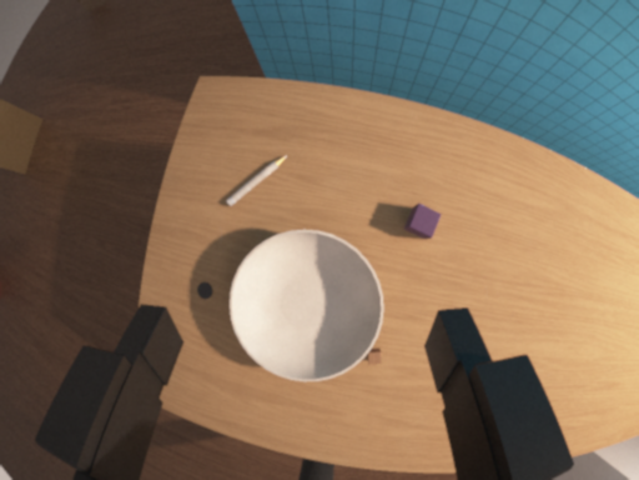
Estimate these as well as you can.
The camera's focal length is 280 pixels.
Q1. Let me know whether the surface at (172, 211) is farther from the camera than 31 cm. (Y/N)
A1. Y

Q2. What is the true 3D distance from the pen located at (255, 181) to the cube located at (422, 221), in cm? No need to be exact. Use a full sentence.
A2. The estimated distance from the cube located at (422, 221) to the pen located at (255, 181) is 22 cm.

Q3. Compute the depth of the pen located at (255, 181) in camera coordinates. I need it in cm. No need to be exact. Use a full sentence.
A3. The distance between the lens and the pen located at (255, 181) is 37 cm.

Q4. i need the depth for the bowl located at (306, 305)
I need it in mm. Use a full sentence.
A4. In this image, the depth of the bowl located at (306, 305) is roughly 363 mm.

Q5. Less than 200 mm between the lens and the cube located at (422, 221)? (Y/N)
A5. N

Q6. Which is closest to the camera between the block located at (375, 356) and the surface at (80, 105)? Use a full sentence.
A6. Of the block located at (375, 356) and the surface at (80, 105), the lower depth value goes to the block located at (375, 356).

